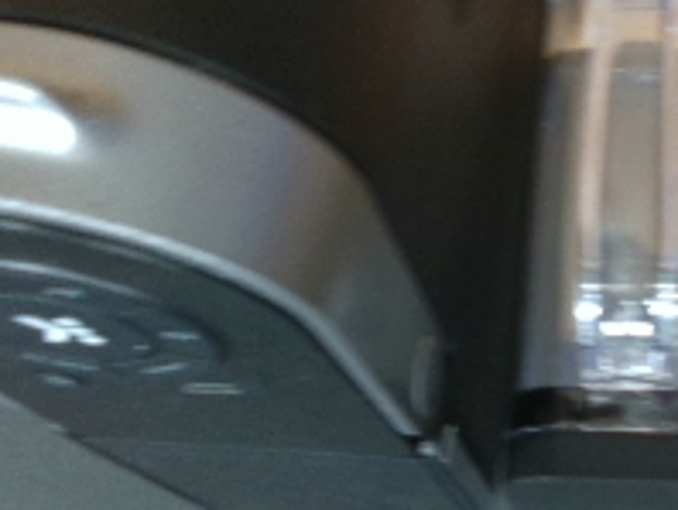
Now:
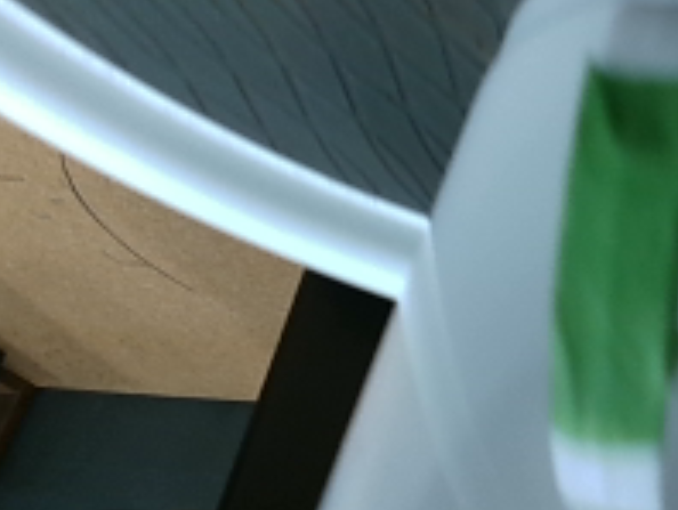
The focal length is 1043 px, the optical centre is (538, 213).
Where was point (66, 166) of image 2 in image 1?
out of view
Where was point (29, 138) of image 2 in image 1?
out of view
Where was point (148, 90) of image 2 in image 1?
out of view
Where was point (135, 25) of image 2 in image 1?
out of view
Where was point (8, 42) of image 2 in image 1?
out of view
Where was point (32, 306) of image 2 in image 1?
out of view
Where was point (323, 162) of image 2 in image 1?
out of view
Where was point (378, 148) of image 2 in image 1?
out of view
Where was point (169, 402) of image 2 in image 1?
out of view
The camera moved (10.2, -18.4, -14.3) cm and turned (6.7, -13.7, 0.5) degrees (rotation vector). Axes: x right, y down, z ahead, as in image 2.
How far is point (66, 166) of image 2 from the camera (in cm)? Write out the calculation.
In image 1: out of view, so can't triangulate
Estimated depth ≈ 60.1 cm
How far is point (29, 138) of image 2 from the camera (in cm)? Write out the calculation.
In image 1: out of view, so can't triangulate
Estimated depth ≈ 58.2 cm
